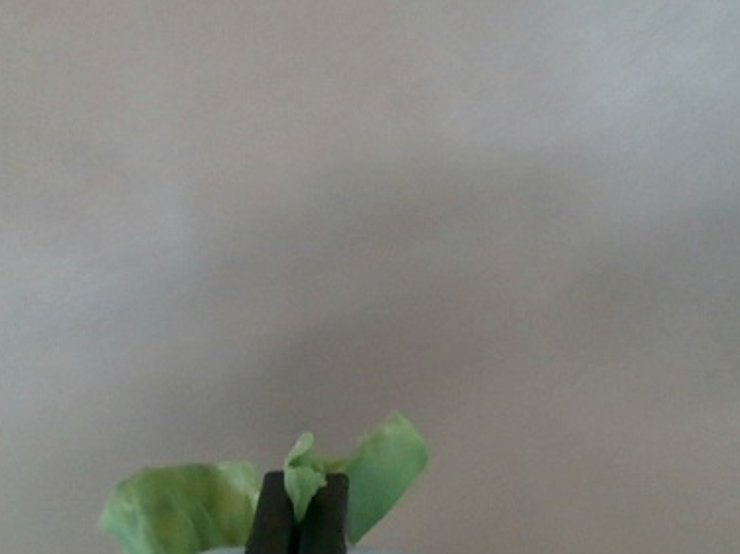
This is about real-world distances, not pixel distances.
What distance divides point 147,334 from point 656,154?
286mm

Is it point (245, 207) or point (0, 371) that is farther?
point (0, 371)

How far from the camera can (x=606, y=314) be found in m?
0.380

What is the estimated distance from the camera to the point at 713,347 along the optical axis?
374mm

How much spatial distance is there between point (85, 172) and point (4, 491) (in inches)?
8.14

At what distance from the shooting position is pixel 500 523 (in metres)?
0.412

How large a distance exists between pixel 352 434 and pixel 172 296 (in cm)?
12.5

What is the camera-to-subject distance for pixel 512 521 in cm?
41.1

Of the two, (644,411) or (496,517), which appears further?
(496,517)

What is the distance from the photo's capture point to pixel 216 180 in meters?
0.406

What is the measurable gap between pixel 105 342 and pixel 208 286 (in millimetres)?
73

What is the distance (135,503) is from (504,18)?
11.29 inches

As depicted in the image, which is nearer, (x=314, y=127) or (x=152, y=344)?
(x=314, y=127)

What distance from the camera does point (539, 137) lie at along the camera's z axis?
14.55 inches

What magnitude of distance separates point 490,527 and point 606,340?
0.119 meters

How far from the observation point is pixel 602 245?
0.374m

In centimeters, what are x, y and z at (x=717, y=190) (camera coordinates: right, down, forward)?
(16.3, -4.1, 35.9)

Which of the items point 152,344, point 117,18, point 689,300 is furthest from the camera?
point 152,344

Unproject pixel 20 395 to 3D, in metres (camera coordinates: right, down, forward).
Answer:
(-0.209, 0.071, 0.455)

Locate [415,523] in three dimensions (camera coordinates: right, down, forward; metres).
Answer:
(0.024, 0.133, 0.422)

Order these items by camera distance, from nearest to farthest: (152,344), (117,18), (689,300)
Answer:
(689,300) → (117,18) → (152,344)

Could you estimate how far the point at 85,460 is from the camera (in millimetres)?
455

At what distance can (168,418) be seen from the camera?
1.440 feet
